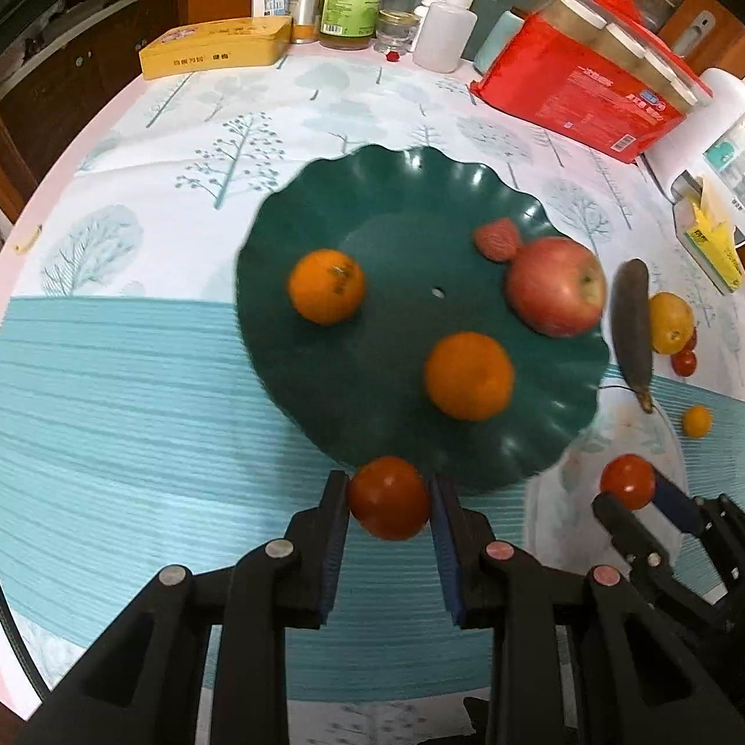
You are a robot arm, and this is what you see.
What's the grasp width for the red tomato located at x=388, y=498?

Something like 3 centimetres.

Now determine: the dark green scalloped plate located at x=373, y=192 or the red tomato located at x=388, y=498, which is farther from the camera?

That's the dark green scalloped plate.

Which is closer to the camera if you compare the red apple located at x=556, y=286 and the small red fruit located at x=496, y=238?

the red apple

